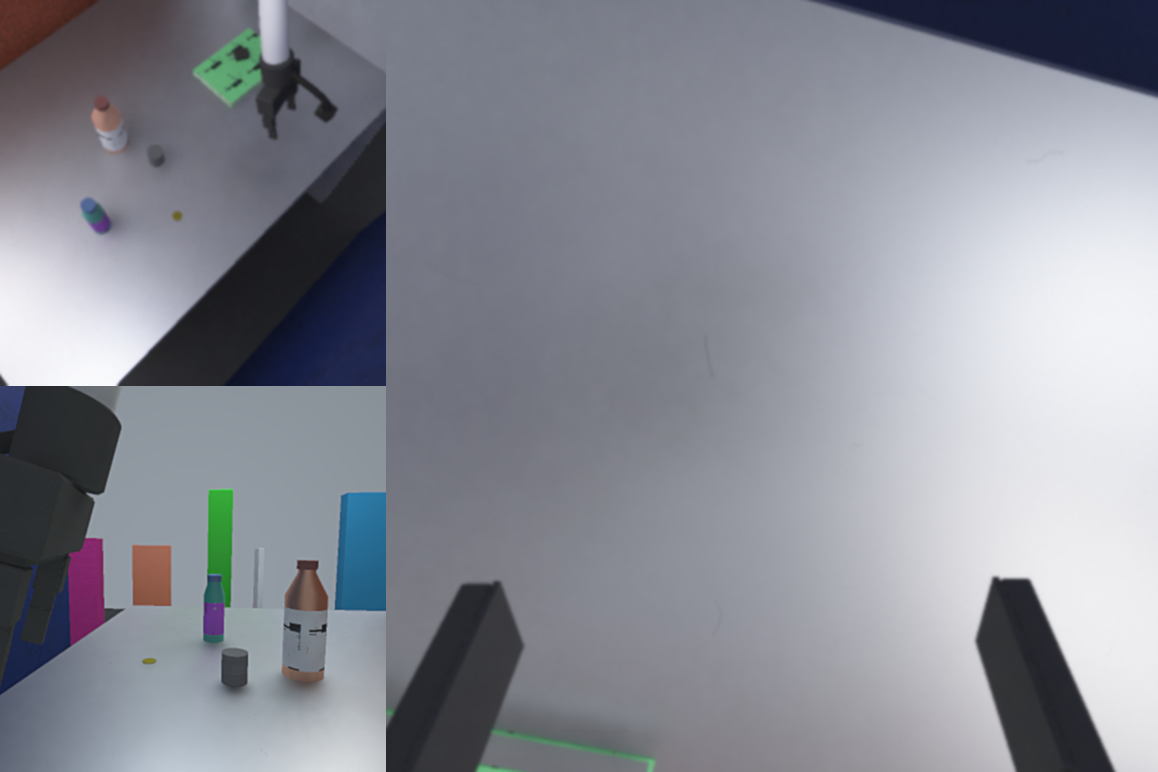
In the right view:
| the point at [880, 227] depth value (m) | 0.196 |
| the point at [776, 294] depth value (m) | 0.201 |
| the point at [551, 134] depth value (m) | 0.187 |
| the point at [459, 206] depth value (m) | 0.192 |
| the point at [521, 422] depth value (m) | 0.211 |
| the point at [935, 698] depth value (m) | 0.246 |
